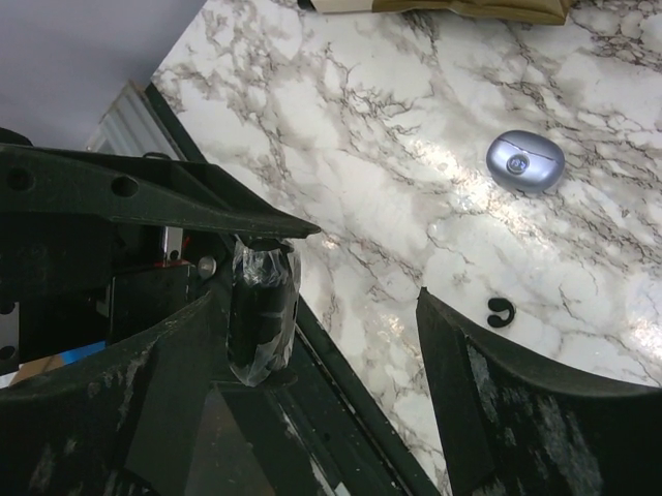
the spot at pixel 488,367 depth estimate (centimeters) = 8.3
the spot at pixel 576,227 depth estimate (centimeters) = 33.9
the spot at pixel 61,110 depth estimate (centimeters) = 63.6
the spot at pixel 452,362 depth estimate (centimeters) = 10.7
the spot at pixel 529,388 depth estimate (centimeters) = 6.6
